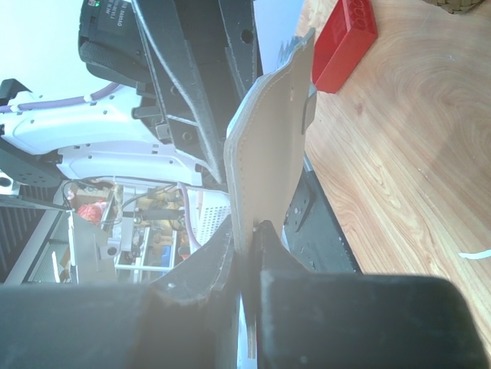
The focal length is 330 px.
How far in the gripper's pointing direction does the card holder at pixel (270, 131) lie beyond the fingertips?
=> 15 millimeters
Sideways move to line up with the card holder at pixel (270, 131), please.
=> right 9 millimeters
